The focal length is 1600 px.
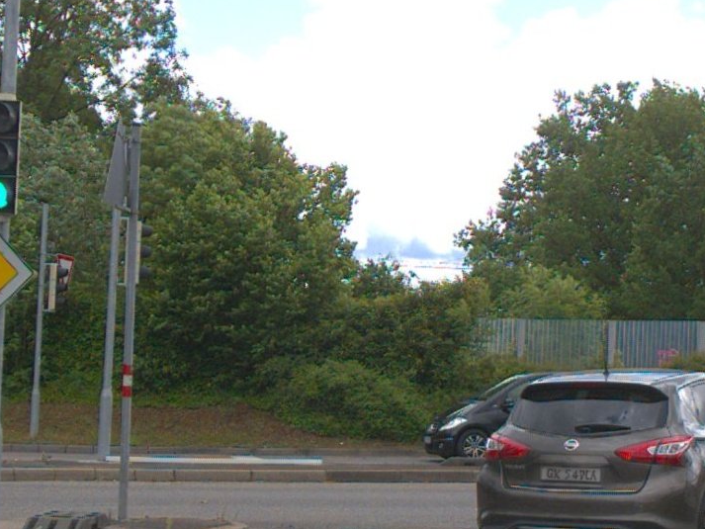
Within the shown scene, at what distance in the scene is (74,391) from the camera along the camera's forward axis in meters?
32.3

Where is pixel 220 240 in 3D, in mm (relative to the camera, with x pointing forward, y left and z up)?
(31640, 2607, 453)

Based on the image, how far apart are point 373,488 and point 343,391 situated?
11.9m

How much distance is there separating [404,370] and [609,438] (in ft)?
68.1

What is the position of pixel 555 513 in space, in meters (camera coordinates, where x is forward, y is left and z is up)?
(11.53, -1.47, -1.72)

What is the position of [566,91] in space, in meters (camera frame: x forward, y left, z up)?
(74.44, -9.84, 7.56)

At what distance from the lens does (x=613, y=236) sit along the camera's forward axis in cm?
6064

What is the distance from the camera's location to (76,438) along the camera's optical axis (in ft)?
98.5

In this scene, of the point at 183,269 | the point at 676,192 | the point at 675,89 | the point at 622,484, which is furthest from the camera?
the point at 675,89

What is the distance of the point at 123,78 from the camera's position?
139ft

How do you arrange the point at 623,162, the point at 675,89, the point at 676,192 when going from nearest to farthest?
the point at 676,192 → the point at 623,162 → the point at 675,89

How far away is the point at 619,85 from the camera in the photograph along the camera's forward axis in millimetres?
73898

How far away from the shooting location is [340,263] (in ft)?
114

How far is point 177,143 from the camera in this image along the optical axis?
1309 inches

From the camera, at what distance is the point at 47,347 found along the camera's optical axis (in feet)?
107

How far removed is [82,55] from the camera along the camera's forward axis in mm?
40856

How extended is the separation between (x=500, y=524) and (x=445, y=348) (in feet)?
67.6

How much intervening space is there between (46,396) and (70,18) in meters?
13.1

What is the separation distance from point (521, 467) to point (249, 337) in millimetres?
21004

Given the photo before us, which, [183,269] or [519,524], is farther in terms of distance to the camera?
[183,269]

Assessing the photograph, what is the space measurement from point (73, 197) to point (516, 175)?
37.9m

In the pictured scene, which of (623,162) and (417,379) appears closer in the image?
(417,379)

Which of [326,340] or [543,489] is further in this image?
[326,340]
